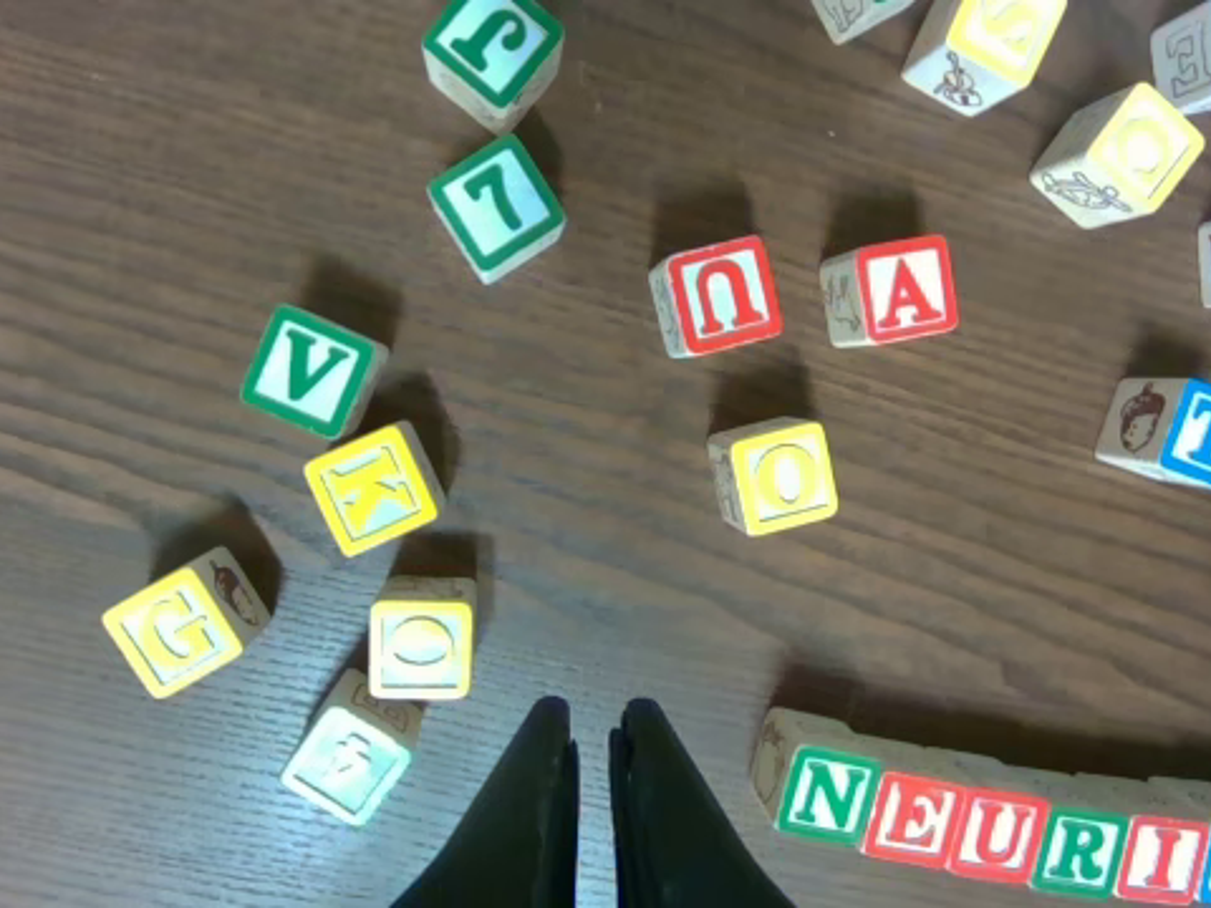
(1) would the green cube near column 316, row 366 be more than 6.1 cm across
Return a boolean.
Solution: false
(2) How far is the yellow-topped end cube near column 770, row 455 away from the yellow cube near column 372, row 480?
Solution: 11.8 cm
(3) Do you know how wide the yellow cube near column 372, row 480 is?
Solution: 3.4 cm
